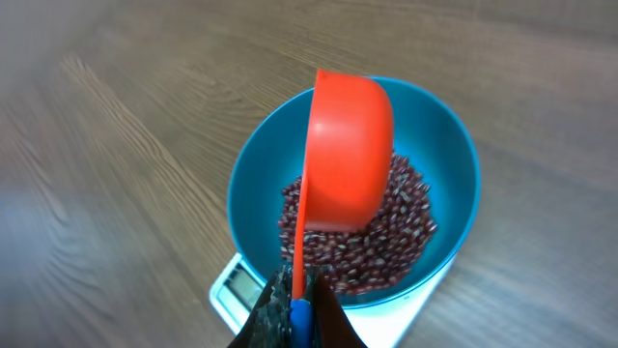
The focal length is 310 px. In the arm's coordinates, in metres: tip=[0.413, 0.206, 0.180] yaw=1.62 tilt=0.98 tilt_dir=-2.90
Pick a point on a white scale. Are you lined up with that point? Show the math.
White scale: pixel (380, 322)
Going straight down, the gripper lands at: (367, 326)
Gap right in the picture ≈ 0.010 m
Gap up in the picture ≈ 0.003 m
Picture right, in the arm's axes = (cos(yaw), sin(yaw)) = (cos(1.62), sin(1.62)) = (-0.049, 0.999)
Picture up, in the arm's axes = (-sin(yaw), cos(yaw)) = (-0.999, -0.049)
Move = gap right · picture right + gap up · picture up = 0.010 · (-0.049, 0.999) + 0.003 · (-0.999, -0.049) = (-0.003, 0.010) m
New position = tip + move = (0.413, 0.206) + (-0.003, 0.010) = (0.410, 0.216) m
Distance to move = √((-0.003)² + 0.010²) = 0.010 m
Lined up (within 0.02 m)? 0.010 < 0.02, so yes
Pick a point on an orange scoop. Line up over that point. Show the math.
Orange scoop: pixel (349, 150)
Going straight down, the gripper lands at: (367, 326)
Gap right in the picture ≈ 0.019 m (as if seen from straight overhead; perspective puts the point's pixel left of the landing spot)
Gap up in the picture ≈ 0.033 m
Picture right, in the arm's axes = (cos(yaw), sin(yaw)) = (cos(1.62), sin(1.62)) = (-0.049, 0.999)
Picture up, in the arm's axes = (-sin(yaw), cos(yaw)) = (-0.999, -0.049)
Move = gap right · picture right + gap up · picture up = 0.019 · (-0.049, 0.999) + 0.033 · (-0.999, -0.049) = (-0.034, 0.017) m
New position = tip + move = (0.413, 0.206) + (-0.034, 0.017) = (0.379, 0.223) m
Distance to move = √((-0.034)² + 0.017²) = 0.038 m
Already lined up (within 0.02 m)? 0.038 ≥ 0.02, so no
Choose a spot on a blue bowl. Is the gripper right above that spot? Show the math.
Blue bowl: pixel (432, 136)
Going straight down, the gripper lands at: (367, 326)
Gap right in the picture ≈ 0.064 m
Gap up in the picture ≈ 0.122 m
Picture right, in the arm's axes = (cos(yaw), sin(yaw)) = (cos(1.62), sin(1.62)) = (-0.049, 0.999)
Picture up, in the arm's axes = (-sin(yaw), cos(yaw)) = (-0.999, -0.049)
Move = gap right · picture right + gap up · picture up = 0.064 · (-0.049, 0.999) + 0.122 · (-0.999, -0.049) = (-0.125, 0.058) m
New position = tip + move = (0.413, 0.206) + (-0.125, 0.058) = (0.288, 0.264) m
Distance to move = √((-0.125)² + 0.058²) = 0.138 m
Lined up (within 0.02 m)? 0.138 ≥ 0.02, so no
